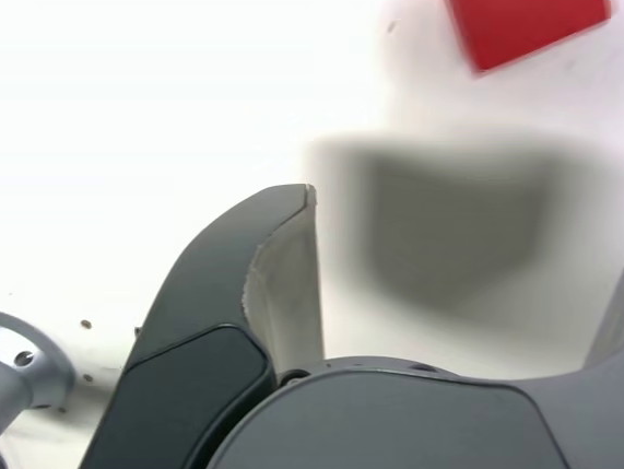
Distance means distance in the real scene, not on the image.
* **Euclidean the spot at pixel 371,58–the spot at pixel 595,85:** 3.5 inches
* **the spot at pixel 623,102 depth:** 6.7 inches
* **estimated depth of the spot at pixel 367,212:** 8.6 inches
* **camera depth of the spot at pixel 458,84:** 7.0 inches
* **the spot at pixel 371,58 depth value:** 7.1 inches
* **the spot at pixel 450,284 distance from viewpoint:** 9.1 inches
